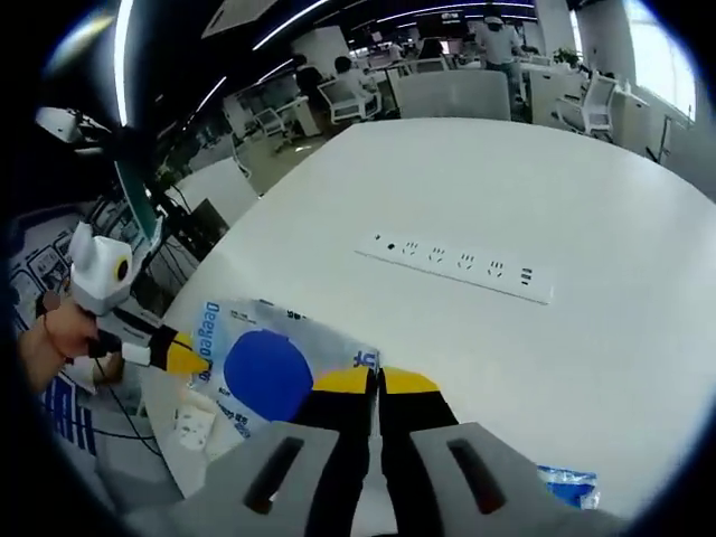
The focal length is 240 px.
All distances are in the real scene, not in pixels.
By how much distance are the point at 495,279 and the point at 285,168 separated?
133.78 inches

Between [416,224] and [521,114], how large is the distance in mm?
2704

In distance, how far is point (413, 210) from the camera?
39.6 centimetres

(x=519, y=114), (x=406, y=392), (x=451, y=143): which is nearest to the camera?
(x=406, y=392)

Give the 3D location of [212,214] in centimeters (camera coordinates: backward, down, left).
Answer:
(-163.3, -38.7, 132.5)

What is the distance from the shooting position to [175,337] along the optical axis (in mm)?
172

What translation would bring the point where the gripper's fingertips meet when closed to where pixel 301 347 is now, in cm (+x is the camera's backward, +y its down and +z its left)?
(-2.5, 0.5, 5.9)

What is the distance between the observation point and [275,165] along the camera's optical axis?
3.35 m

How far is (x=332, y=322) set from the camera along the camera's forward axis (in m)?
0.30

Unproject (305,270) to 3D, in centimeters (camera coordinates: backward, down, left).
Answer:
(-38.3, 1.6, 10.7)

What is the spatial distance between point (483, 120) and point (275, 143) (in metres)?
4.57

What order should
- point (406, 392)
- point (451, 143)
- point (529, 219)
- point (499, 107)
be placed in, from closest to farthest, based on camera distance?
point (406, 392), point (529, 219), point (451, 143), point (499, 107)

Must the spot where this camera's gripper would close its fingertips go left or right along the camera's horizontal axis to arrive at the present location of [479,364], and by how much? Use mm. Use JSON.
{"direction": "right", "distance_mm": 101}

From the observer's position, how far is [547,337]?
0.641ft

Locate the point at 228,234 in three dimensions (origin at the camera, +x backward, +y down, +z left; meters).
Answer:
(-0.587, -0.074, 0.404)

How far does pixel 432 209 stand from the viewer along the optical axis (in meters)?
0.38

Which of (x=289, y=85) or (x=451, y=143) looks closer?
(x=451, y=143)

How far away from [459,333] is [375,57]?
137.69 inches

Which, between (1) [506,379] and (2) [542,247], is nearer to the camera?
(1) [506,379]

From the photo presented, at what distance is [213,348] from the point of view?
18.8cm

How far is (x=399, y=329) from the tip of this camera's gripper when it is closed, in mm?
143

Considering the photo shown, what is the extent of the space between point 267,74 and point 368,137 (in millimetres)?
5131

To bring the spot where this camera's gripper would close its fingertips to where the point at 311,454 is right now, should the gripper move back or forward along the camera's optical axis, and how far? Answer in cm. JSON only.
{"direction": "back", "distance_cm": 8.5}

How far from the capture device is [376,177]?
20.18 inches

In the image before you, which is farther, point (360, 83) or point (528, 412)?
point (360, 83)

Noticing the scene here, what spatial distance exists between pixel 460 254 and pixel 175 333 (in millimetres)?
364

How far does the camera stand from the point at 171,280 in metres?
1.37
